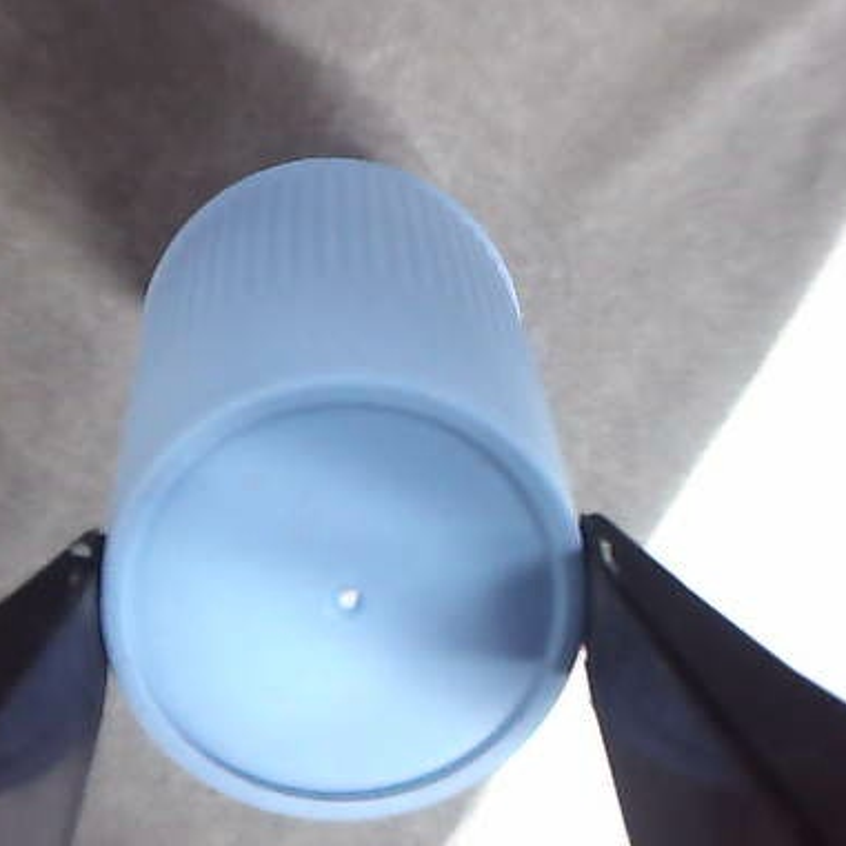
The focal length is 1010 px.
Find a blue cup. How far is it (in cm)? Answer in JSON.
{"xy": [343, 562], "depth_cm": 11.6}
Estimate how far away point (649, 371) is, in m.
0.302
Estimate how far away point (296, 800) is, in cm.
12.1
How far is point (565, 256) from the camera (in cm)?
29.4
